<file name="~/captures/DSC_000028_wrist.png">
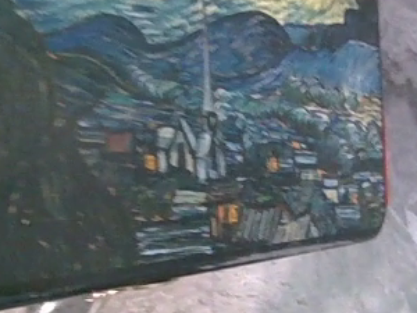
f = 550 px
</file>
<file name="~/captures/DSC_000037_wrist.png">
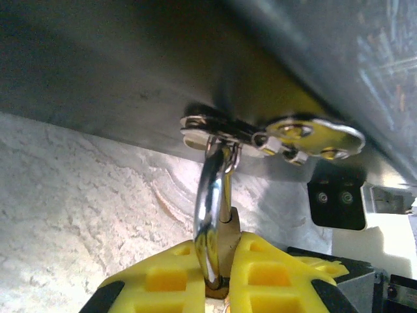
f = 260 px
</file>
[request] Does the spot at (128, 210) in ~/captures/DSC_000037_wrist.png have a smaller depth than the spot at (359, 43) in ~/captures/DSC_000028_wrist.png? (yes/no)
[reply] yes
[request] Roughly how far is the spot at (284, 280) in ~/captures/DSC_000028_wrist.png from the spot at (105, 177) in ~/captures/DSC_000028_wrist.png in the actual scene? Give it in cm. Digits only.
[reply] 21.4
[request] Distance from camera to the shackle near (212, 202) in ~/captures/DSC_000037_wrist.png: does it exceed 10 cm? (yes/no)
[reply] no
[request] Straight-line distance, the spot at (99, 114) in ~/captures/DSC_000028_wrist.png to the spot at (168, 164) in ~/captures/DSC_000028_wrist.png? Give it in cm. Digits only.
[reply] 2.3
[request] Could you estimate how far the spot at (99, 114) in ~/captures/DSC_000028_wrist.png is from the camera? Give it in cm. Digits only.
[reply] 11.7
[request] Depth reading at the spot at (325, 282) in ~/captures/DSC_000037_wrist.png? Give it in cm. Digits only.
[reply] 6.1
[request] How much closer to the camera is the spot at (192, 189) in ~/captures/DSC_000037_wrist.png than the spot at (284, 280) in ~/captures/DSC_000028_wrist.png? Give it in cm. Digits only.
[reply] 17.9
